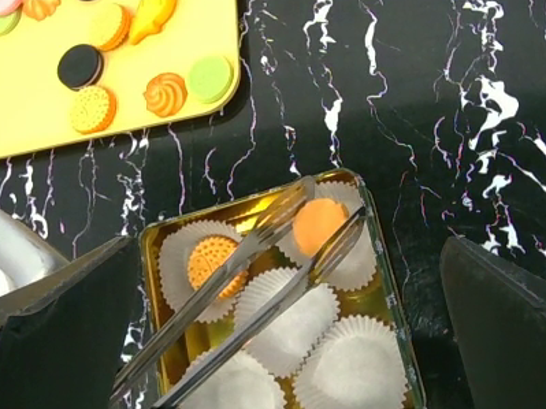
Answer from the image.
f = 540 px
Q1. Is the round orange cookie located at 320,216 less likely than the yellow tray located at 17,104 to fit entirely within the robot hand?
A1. no

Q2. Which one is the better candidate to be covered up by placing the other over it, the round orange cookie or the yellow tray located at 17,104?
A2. the round orange cookie

